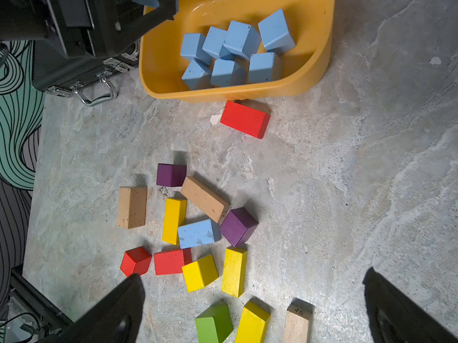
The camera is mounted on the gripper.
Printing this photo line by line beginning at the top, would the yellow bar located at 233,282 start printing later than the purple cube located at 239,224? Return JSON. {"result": "yes"}
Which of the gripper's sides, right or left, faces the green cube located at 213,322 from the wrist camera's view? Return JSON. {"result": "left"}
